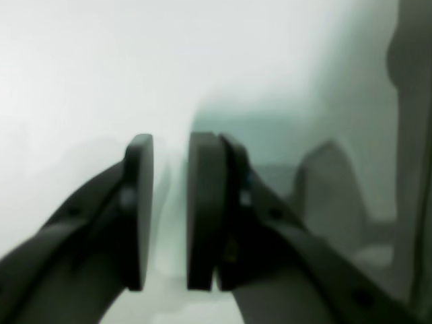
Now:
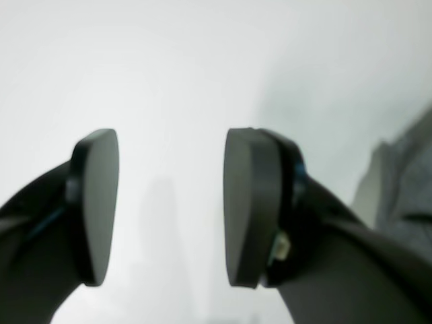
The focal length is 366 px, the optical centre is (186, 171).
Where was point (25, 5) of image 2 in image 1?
out of view
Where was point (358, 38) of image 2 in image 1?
out of view
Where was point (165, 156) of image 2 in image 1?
out of view
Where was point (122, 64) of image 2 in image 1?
out of view
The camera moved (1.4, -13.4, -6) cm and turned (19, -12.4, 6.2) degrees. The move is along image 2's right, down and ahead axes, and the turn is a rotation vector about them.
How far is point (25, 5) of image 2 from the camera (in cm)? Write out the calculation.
Same point in image 1: out of view, so can't triangulate
Estimated depth ≈ 23.6 cm
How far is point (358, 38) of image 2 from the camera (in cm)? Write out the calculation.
Same point in image 1: out of view, so can't triangulate
Estimated depth ≈ 21.5 cm
